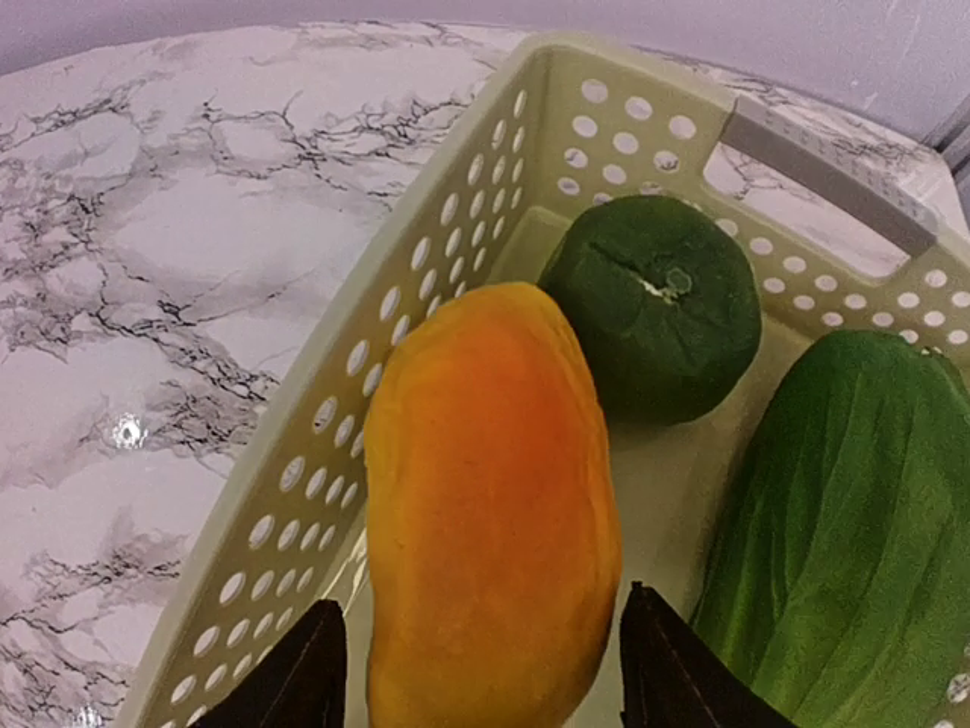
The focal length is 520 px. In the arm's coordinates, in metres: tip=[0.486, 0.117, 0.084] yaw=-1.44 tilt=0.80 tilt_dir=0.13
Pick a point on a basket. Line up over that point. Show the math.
Basket: pixel (584, 120)
Where the gripper would land: (478, 625)
Gap right in the picture ≈ 0.037 m
Gap up in the picture ≈ 0.143 m
Picture right, in the arm's axes = (cos(yaw), sin(yaw)) = (cos(-1.44), sin(-1.44)) = (0.130, -0.991)
Picture up, in the arm's axes = (-sin(yaw), cos(yaw)) = (0.991, 0.130)
Move = gap right × picture right + gap up × picture up = 0.037 × (0.130, -0.991) + 0.143 × (0.991, 0.130) = (0.147, -0.018) m
Target = tip + move = (0.486, 0.117) + (0.147, -0.018) = (0.633, 0.099) m
Length of the move = √(0.147² + (-0.018)²) = 0.148 m
Lined up before moving (within 0.02 m)? 0.148 ≥ 0.02, so no
